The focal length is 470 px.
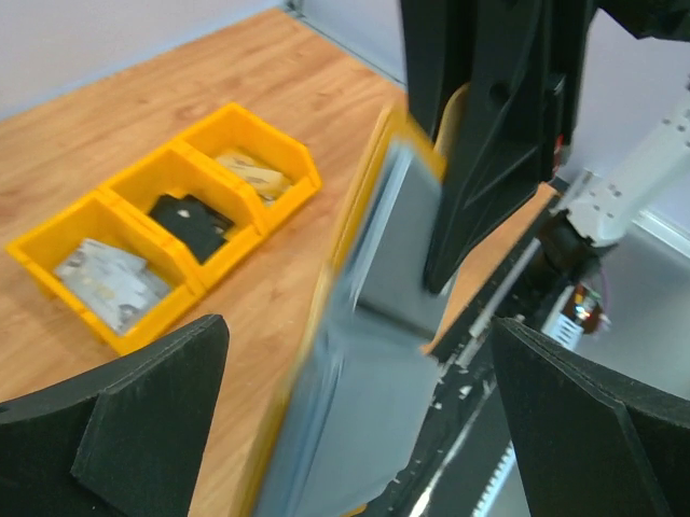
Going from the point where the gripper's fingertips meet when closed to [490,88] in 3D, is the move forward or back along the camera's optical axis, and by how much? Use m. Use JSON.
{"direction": "forward", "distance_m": 0.022}

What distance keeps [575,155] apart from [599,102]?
116 mm

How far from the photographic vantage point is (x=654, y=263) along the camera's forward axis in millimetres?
774

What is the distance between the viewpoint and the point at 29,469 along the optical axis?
0.063 m

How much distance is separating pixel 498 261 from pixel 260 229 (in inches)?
14.47

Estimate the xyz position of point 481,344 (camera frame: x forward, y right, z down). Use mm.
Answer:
(634, 188, 118)

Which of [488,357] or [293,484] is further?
[488,357]

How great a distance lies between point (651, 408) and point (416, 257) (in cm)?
11.0

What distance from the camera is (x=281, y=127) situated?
0.804m

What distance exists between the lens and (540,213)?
2.613 ft

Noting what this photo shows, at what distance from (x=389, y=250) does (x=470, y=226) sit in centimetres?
5.8

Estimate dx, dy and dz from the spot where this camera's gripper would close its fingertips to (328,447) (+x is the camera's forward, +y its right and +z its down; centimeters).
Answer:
(0.3, -0.8, 4.2)

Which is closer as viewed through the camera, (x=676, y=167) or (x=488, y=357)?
(x=676, y=167)

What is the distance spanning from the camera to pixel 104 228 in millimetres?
597

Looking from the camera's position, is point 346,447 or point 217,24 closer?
point 346,447

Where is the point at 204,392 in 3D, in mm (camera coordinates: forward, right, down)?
(133, -40, 38)

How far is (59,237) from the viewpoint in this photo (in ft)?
1.839

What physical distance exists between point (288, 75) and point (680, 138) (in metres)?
0.656

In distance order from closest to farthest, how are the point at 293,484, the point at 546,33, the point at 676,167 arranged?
the point at 293,484
the point at 546,33
the point at 676,167

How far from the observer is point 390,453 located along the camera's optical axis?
19.3cm

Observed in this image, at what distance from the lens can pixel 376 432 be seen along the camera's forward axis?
0.586ft

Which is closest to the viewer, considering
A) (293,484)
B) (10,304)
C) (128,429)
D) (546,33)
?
(128,429)

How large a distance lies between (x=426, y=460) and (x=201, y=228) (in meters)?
0.408

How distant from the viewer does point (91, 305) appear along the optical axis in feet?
1.796

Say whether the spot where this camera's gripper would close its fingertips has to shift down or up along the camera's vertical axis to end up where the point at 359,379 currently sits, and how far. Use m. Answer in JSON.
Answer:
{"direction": "down", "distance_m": 0.022}

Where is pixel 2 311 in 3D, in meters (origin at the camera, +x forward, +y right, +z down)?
(0.552, -0.403, 0.063)

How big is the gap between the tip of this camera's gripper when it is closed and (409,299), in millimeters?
39
